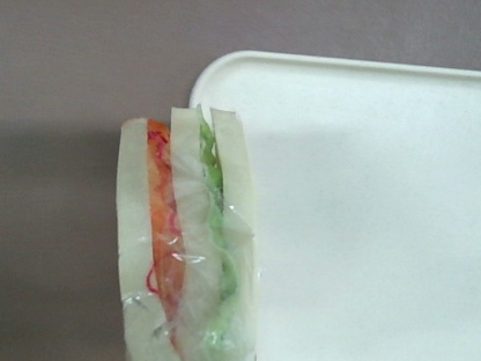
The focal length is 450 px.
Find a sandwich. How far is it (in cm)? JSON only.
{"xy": [187, 310], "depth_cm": 14.2}
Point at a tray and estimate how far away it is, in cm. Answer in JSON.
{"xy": [444, 252], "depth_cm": 30.2}
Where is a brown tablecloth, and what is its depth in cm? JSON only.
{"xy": [29, 103], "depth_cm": 27.6}
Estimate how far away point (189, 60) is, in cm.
27.2
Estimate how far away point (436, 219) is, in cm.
29.6
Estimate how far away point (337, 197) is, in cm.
29.0
